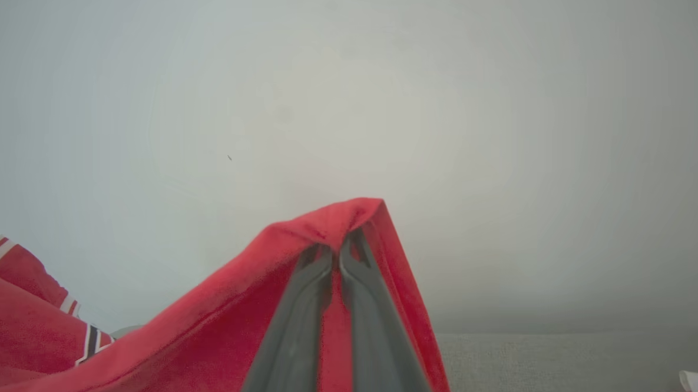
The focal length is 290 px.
[INFO] the spot at pixel (x=49, y=169) depth from viewpoint: 59.9 cm
[INFO] the spot at pixel (x=176, y=173) vs the spot at pixel (x=486, y=228) closest: the spot at pixel (x=486, y=228)
[INFO] range to the spot at pixel (x=72, y=106): 51.3 cm
